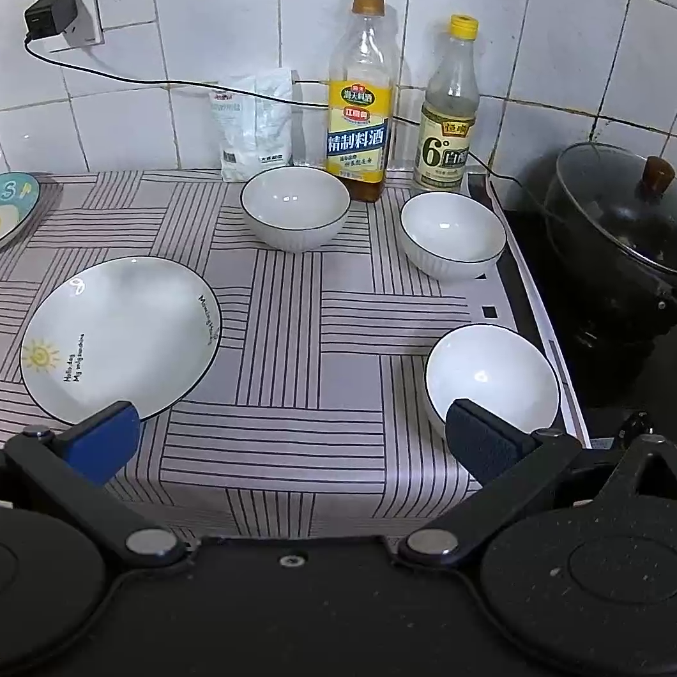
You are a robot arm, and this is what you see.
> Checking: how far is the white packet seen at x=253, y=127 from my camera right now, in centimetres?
Roughly 55.9 cm.
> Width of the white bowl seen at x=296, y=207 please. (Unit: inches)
Roughly 4.6 in.
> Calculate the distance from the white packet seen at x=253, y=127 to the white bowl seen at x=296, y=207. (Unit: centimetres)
Roughly 11.7 cm.
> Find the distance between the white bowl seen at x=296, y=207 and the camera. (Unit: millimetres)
Roughly 548 mm.
